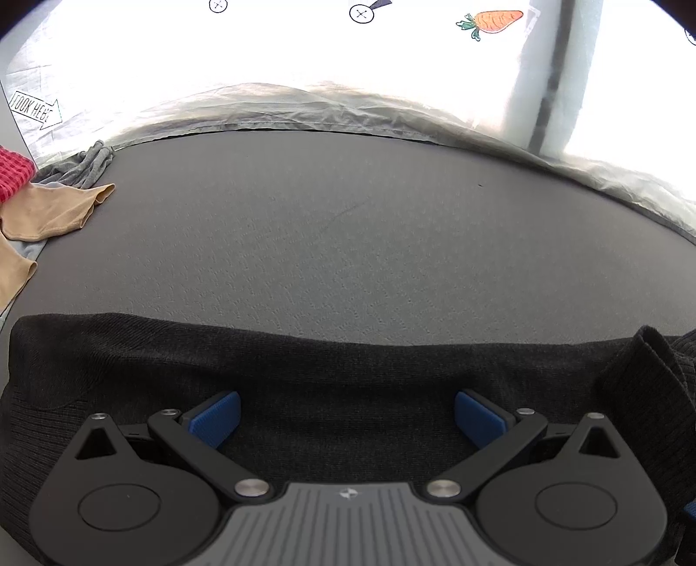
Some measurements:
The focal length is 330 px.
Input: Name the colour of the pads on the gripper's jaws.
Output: Blue
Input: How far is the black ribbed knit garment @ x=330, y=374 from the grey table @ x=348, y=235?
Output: Approx. 12.1 cm
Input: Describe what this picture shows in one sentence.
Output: A gripper with two jaws is positioned over a black knit garment on a grey surface, with other fabric items at the left and a white printed sheet hanging behind.
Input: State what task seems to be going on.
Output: Handling or folding clothes
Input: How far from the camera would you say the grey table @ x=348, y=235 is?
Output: Approx. 22.7 cm
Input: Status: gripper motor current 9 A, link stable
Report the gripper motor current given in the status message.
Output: The gripper motor current is 9 A.
